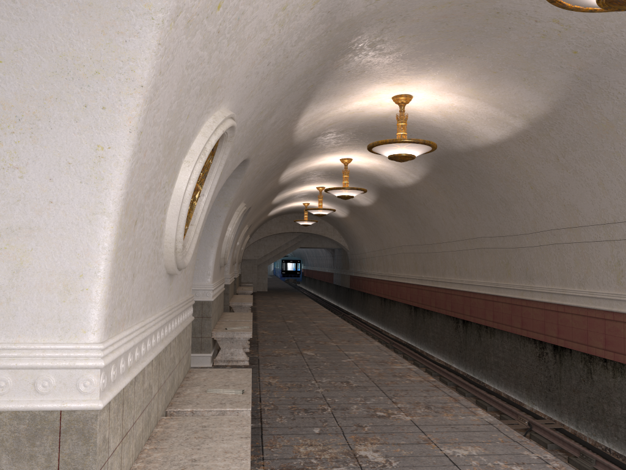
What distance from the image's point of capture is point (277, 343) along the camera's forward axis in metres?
10.5

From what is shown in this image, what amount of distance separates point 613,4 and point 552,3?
41cm

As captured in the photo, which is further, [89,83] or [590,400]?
[590,400]

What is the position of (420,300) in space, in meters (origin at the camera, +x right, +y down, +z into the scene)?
(3.21, 1.94, 16.13)

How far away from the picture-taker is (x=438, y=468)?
4.19 m

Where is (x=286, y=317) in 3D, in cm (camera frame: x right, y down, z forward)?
(-75, 235, 1536)

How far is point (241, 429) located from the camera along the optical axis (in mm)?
3448

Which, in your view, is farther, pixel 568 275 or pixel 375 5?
pixel 568 275

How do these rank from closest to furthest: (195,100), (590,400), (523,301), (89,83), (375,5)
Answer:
1. (89,83)
2. (195,100)
3. (375,5)
4. (590,400)
5. (523,301)

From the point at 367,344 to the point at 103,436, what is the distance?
8.60m

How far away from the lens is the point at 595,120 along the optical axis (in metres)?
6.46

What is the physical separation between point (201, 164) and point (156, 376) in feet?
4.55

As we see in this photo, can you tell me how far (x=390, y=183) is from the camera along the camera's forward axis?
14.2 meters

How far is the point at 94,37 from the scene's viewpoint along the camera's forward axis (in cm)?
193

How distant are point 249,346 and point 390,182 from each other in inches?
244

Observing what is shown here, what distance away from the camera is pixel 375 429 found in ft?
16.9

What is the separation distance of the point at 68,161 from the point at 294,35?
7.75 feet

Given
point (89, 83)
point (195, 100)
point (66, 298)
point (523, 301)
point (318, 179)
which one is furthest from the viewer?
point (318, 179)

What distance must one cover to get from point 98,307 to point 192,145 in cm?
142

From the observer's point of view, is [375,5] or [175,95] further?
[375,5]

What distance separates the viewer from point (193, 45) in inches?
93.7

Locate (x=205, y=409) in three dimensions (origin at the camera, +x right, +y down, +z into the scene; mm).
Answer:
(-772, 1256, 3903)

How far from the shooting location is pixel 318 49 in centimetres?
484
